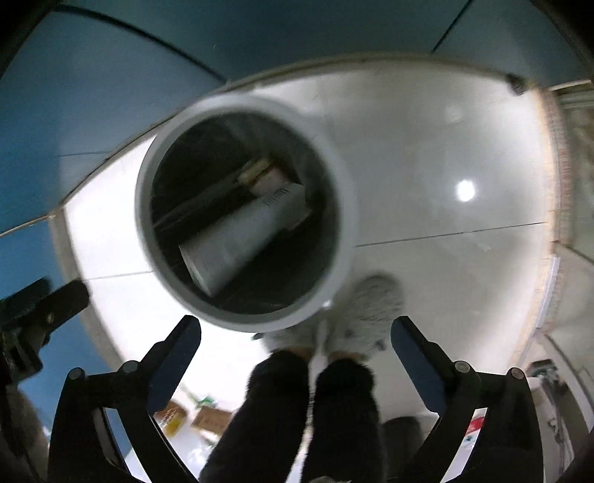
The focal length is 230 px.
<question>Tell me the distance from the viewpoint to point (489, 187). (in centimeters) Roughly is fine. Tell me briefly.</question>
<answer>Point (489, 187) is at a depth of 19 cm.</answer>
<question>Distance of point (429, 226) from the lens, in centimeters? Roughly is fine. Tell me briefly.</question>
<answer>The range from the camera to point (429, 226) is 22 cm.</answer>
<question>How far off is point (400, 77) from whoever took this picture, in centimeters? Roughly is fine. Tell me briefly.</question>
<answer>The range from the camera to point (400, 77) is 17 cm.</answer>
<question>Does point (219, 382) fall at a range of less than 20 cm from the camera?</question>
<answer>no</answer>
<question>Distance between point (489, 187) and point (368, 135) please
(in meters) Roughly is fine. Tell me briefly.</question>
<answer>Point (368, 135) lies at a distance from point (489, 187) of about 0.16 m.</answer>
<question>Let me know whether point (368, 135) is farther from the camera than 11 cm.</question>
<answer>yes</answer>
